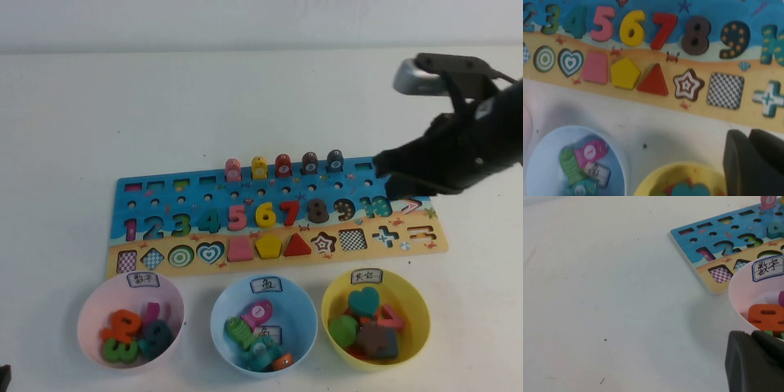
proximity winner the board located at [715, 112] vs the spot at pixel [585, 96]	The board located at [715, 112]
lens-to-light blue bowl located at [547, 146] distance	293 mm
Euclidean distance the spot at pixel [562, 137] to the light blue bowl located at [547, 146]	20 mm
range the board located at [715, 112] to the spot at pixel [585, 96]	168 mm
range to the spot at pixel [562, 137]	303 mm
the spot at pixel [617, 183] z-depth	297 mm
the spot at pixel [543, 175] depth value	297 mm
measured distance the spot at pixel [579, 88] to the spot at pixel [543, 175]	116 mm
